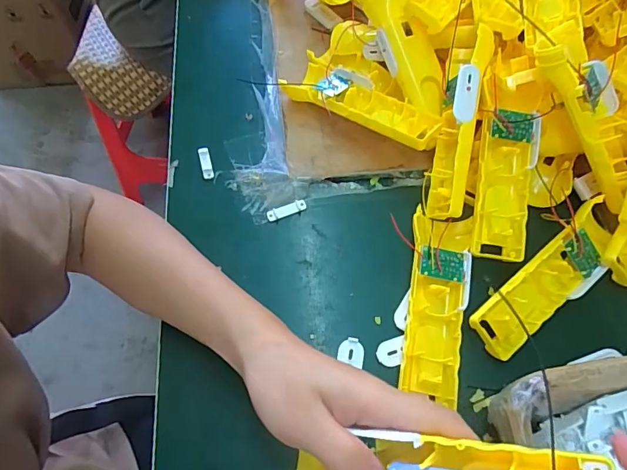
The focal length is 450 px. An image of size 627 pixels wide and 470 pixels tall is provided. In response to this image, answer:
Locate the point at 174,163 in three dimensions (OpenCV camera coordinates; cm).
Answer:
(-13.6, -7.0, 43.6)

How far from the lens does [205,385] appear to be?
33.1 cm

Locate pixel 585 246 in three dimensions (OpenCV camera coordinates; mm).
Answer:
(223, 9, 364)

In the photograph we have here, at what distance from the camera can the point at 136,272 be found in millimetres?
335

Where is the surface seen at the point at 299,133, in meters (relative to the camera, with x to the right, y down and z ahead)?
(-0.014, -0.103, 0.450)

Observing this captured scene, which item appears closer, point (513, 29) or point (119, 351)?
point (513, 29)

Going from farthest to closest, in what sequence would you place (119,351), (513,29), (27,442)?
(119,351), (513,29), (27,442)

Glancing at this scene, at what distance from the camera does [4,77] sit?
140.4 cm

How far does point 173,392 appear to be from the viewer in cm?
32.9

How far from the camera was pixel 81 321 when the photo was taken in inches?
42.21

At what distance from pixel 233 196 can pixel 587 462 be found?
0.333 m

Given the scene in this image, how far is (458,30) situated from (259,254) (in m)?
0.280

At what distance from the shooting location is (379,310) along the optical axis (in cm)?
36.6

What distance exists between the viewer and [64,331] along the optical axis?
1.053 metres

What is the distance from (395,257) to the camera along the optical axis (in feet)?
1.264

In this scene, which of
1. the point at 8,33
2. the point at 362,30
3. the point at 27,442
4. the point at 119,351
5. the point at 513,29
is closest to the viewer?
the point at 27,442

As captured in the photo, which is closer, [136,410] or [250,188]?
[250,188]

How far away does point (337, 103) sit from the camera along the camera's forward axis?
0.418 meters

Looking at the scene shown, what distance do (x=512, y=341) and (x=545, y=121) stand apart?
0.195 meters

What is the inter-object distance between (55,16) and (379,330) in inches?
53.21

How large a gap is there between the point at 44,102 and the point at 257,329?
1.560 m

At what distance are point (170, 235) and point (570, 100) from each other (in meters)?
0.325

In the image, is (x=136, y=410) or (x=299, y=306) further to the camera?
(x=136, y=410)
